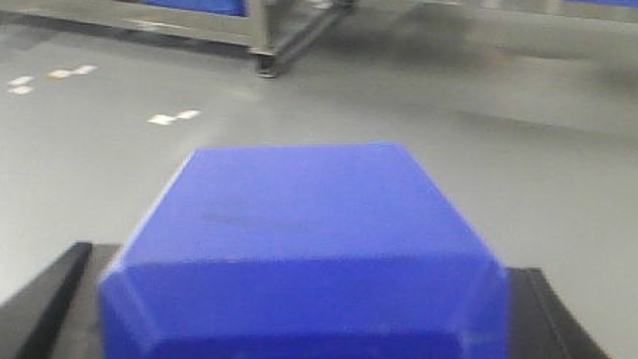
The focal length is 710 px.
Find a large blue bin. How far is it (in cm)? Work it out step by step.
Pixel: (304, 327)
Opposite edges: (103, 337), (505, 337)
Size in pixels = 505 - 103 = 402 px
Real size ≈ 4.5 cm
Depth = focal length · real size / size in pixels = 710 · 4.5 / 402 = 7.9 cm
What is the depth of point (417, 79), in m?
2.37
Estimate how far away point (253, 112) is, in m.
2.27
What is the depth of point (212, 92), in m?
2.41
